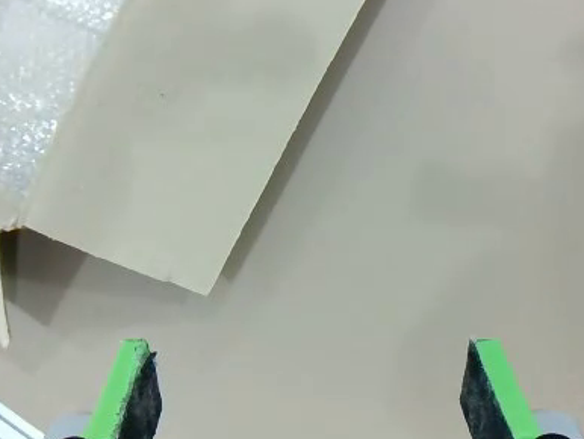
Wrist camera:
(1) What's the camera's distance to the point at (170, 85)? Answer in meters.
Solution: 0.304m
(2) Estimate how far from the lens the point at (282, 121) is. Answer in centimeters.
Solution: 33.8cm
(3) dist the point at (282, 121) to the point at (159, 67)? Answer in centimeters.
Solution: 8.4cm
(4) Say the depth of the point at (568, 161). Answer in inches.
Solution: 13.9in
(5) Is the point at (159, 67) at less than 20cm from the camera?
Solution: no
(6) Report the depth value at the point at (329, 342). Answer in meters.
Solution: 0.373m
